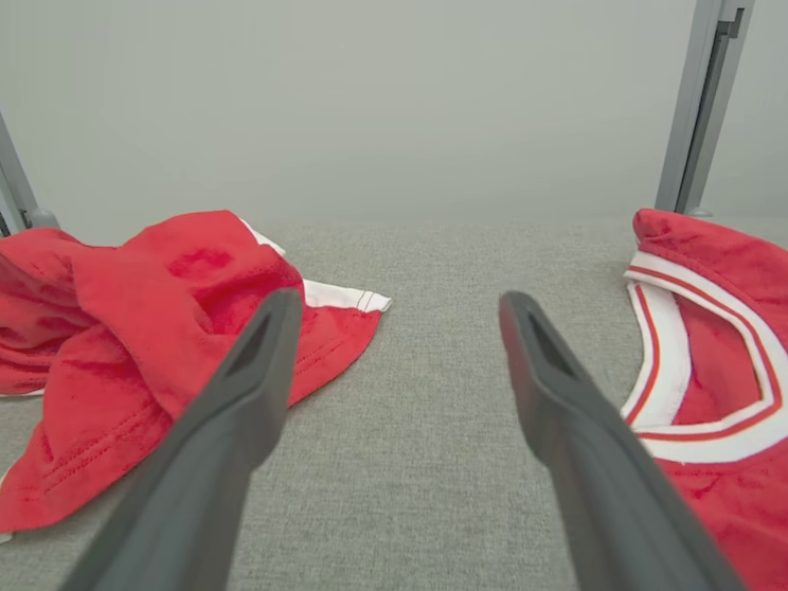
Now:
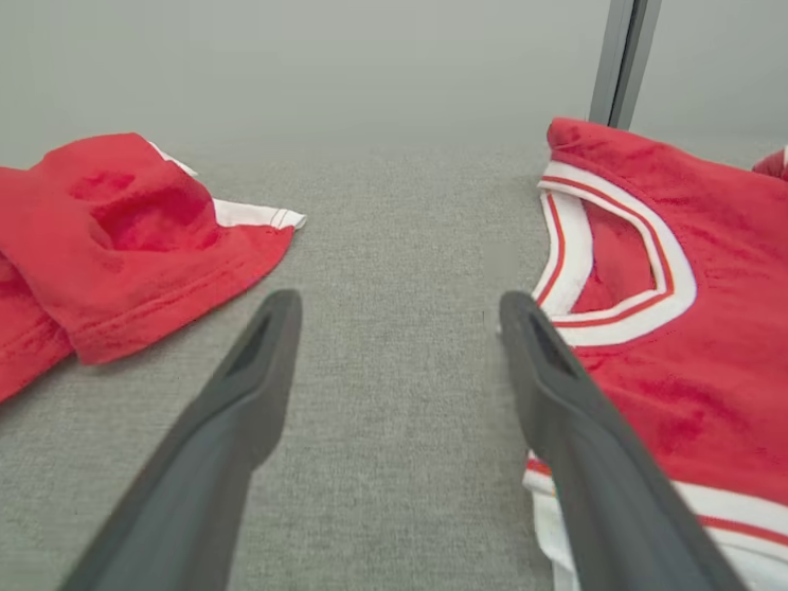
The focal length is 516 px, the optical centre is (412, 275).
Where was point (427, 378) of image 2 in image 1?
[525, 486]
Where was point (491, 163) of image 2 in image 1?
[570, 246]
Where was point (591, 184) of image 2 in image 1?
[684, 279]
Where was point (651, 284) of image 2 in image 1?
[758, 393]
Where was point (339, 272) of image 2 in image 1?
[427, 361]
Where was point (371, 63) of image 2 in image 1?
[440, 136]
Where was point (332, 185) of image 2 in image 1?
[412, 265]
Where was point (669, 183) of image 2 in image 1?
[769, 282]
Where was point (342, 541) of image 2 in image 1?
out of view
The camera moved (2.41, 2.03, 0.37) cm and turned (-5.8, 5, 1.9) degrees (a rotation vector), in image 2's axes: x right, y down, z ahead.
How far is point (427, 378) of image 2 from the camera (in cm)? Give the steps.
Match in image 1: (525, 486)
Lens distortion: small
Without the rotation = (525, 486) rotated by (5.8, -5, -1.9) degrees = (481, 422)
Disparity in x = 481 − 427 = 54 px
Pixels from centre = 481 − 412 = 69 px
Depth = (focal length × move right − pixels from centre × move ahead) / disparity = (516 × 2.41 − 69 × 0.37) / 54 = (1243.56 − 25.53) / 54 = 1218.03 / 54 = 22.6 cm
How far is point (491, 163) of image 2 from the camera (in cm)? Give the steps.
Match in image 1: (570, 246)
Lens distortion: small
Without the rotation = (570, 246) rotated by (5.8, -5, -1.9) degrees = (521, 190)
Disparity in x = 521 − 491 = 30 px
Pixels from centre = 521 − 412 = 109 px
Depth = (focal length × move right − pixels from centre × move ahead) / disparity = (516 × 2.41 − 109 × 0.37) / 30 = (1243.56 − 40.33) / 30 = 1203.23 / 30 = 40.1 cm
